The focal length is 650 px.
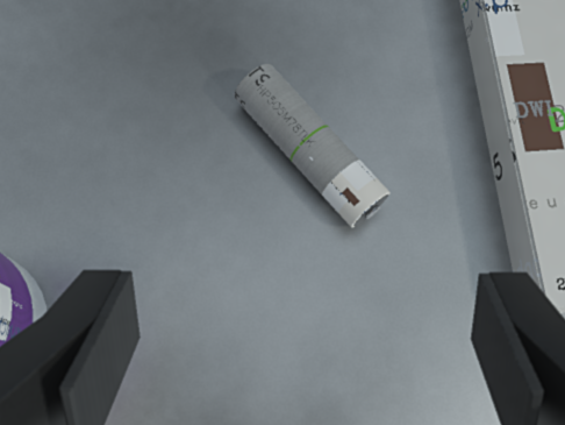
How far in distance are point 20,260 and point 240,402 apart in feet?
0.29

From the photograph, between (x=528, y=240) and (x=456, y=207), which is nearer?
(x=528, y=240)

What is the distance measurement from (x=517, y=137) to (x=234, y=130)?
0.338 ft

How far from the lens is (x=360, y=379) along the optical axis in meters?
0.22

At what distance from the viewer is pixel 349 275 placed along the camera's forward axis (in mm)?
230

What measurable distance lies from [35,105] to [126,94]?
1.29 inches

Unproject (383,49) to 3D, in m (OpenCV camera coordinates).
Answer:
(0.040, -0.065, 0.257)

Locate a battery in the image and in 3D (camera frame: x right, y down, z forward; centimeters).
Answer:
(310,144), at (1.0, -2.3, 22.5)

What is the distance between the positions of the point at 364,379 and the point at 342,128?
0.09 m

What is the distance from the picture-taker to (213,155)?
24.2 cm

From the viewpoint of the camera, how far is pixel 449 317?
0.23 m

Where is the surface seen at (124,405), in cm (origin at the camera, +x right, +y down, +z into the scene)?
(-5.1, 6.2, 21.6)

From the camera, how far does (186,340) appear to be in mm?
222

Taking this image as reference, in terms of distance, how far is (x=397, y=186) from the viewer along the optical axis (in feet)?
0.79

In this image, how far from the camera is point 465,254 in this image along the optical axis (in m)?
0.23

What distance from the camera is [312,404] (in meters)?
0.22
